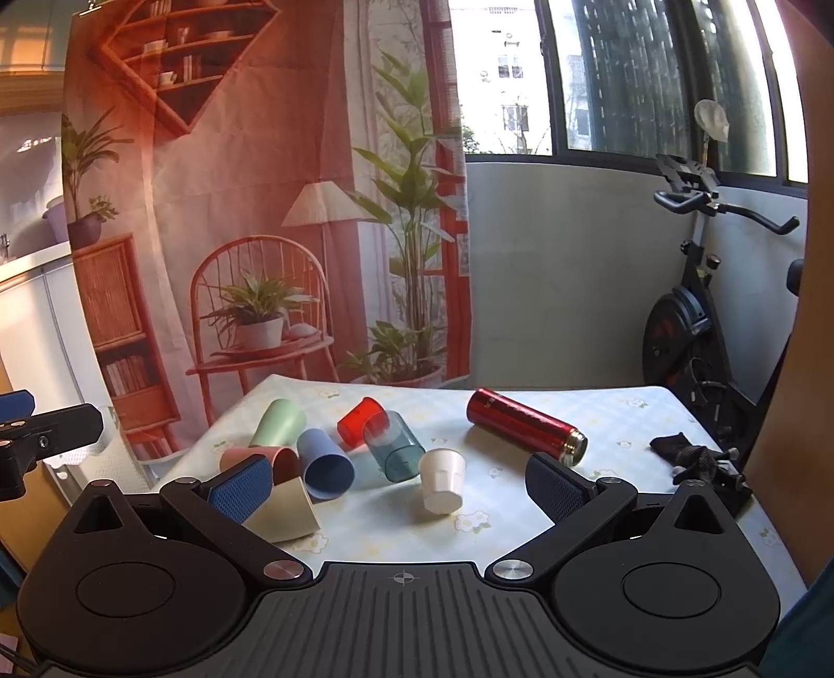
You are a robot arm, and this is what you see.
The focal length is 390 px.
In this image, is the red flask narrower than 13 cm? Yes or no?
Yes
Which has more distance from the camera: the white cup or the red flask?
The more distant is the red flask.
